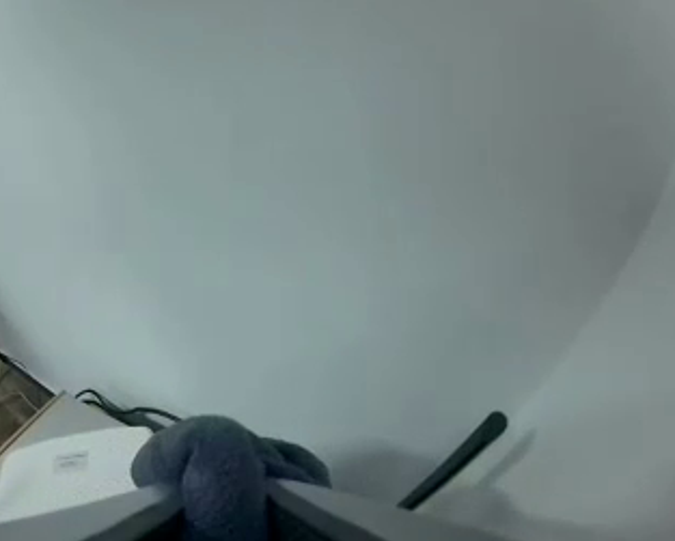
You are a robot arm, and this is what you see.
[request] delta depth the surface at (72, 285) vs the cloth near (225, 455)?
[reply] 209 mm.
[request] Is it the surface at (91, 533) or the surface at (320, 145) that's closer to the camera?
[reply] It looks like the surface at (91, 533) is nearer.
[request] Checking: how far is the surface at (214, 188) from my camera right now?
[reply] The depth is 187 mm.
